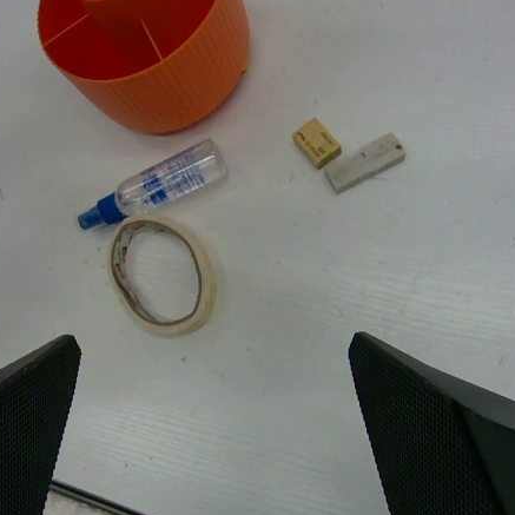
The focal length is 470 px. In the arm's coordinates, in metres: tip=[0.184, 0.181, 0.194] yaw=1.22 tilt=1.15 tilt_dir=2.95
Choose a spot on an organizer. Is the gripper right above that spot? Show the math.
Organizer: at (169, 78)
Spot straight below the gripper: (304, 368)
Gap right in the picture ≈ -0.069 m
Gap up in the picture ≈ 0.190 m
Picture right, in the arm's axes = (cos(yaw), sin(yaw)) = (cos(1.22), sin(1.22)) = (0.344, 0.939)
Picture up, in the arm's axes = (-sin(yaw), cos(yaw)) = (-0.939, 0.344)
Move = gap right × picture right + gap up × picture up = -0.069 × (0.344, 0.939) + 0.190 × (-0.939, 0.344) = (-0.202, 0.001) m
Target = tip + move = (0.184, 0.181) + (-0.202, 0.001) = (-0.018, 0.182) m
Distance to move = √((-0.202)² + 0.001²) = 0.202 m
Lined up (within 0.02 m)? 0.202 ≥ 0.02, so no
